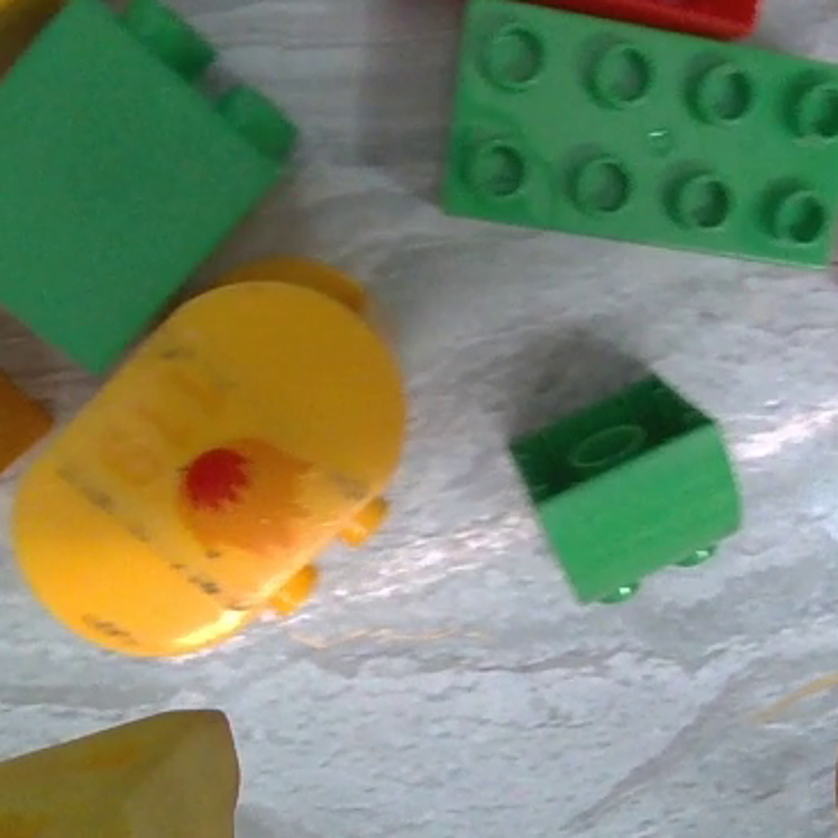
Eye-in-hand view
**Am I, at my fingertips, closer than 100 millimeters to the small green brick? Answer yes or no.**
yes

